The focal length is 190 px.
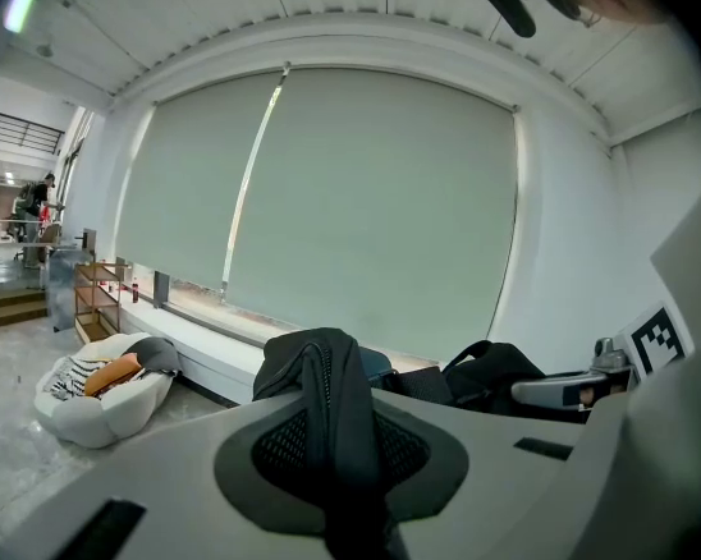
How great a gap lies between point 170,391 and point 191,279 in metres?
0.84

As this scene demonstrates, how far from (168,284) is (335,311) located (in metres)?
1.58

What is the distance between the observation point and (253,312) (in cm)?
113.3

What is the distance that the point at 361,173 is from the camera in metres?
1.08

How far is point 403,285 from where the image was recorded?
108.7 centimetres

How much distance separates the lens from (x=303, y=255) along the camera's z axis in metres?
1.11

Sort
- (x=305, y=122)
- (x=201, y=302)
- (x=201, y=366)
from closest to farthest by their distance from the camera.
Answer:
(x=201, y=366) → (x=305, y=122) → (x=201, y=302)

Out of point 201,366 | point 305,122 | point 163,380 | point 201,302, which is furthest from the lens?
point 201,302

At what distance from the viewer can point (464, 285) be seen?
107.2cm

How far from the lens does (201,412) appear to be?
0.86 meters

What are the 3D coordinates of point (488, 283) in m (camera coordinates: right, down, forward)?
(0.842, 0.008, 1.065)

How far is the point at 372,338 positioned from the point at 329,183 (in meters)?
0.95

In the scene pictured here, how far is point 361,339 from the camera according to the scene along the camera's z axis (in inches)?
43.66

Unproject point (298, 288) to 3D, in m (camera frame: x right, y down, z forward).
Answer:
(-0.307, 0.048, 1.115)

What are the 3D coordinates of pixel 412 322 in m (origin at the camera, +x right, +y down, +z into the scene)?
(0.365, 0.247, 1.092)

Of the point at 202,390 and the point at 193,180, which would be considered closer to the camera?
the point at 202,390

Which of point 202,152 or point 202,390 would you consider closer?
point 202,390

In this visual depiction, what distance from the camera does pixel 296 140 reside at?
1.08 meters

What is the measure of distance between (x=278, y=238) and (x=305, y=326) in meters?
0.56

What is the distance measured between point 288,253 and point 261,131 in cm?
92.7

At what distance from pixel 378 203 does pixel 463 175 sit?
22.83 inches

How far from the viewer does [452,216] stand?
41.78 inches

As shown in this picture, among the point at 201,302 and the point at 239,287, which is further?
the point at 201,302
